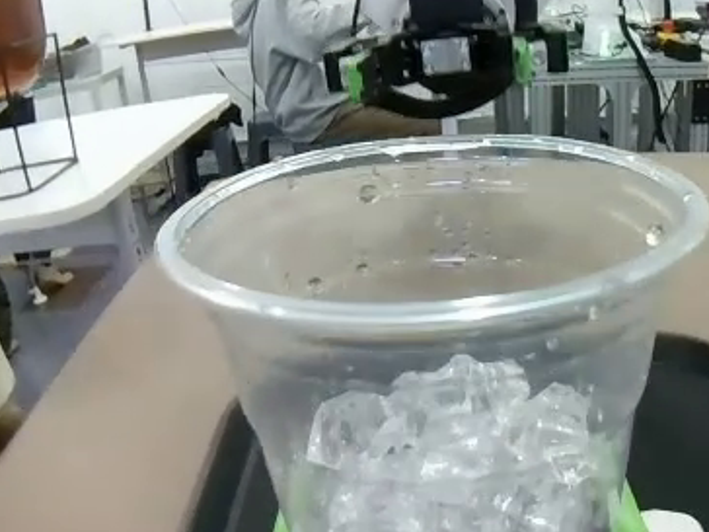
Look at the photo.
[request] Determine whether the point at (217, 76) is positioned at a distance of less than 2 m from the camera. (yes/no)
[reply] no
[request] I need the actual distance from the point at (456, 256) to the point at (115, 28), not the on-screen one. In meters, please. Leave out the unit.
[reply] 4.13
[request] Find the depth of the point at (129, 343). In meters, please. Leave out the unit.
[reply] 0.43
